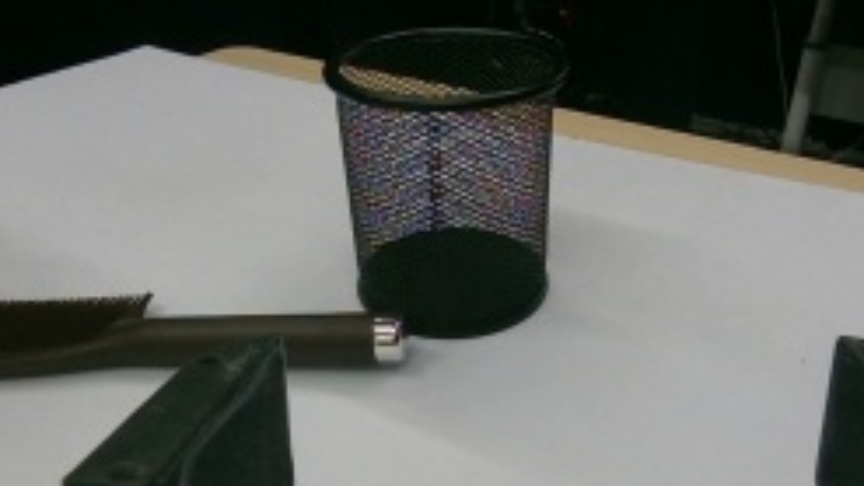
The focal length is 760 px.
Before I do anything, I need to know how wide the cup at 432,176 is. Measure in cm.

Approximately 7.5 cm.

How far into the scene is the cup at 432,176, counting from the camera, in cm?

Roughly 26.3 cm from the viewpoint.

